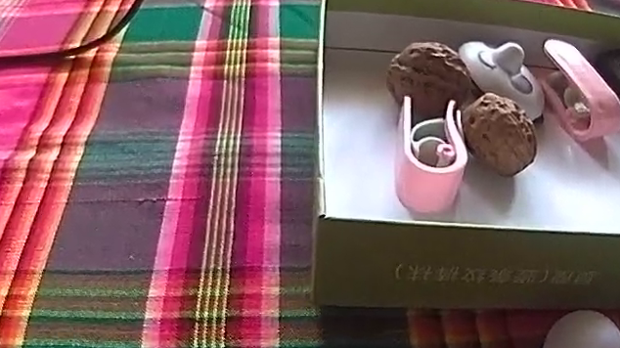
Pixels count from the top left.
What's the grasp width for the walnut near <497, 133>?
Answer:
Approximately 1.2 inches
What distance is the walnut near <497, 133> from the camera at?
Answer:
Approximately 7.9 inches
